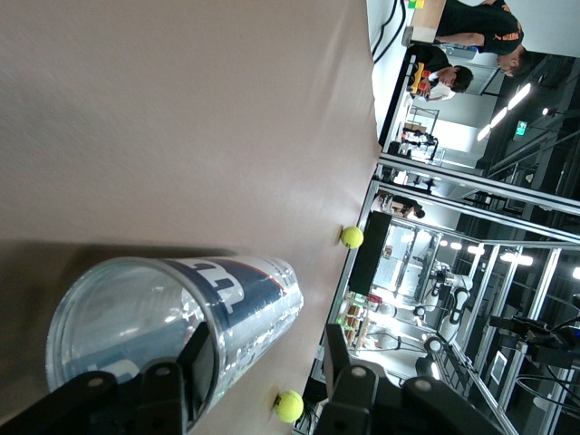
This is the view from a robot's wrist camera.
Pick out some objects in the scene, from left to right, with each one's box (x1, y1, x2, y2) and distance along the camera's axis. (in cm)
- clear plastic container: [46, 256, 303, 411], 18.1 cm
- yellow tennis ball: [275, 391, 304, 423], 81.8 cm
- yellow tennis ball: [341, 226, 363, 249], 104.4 cm

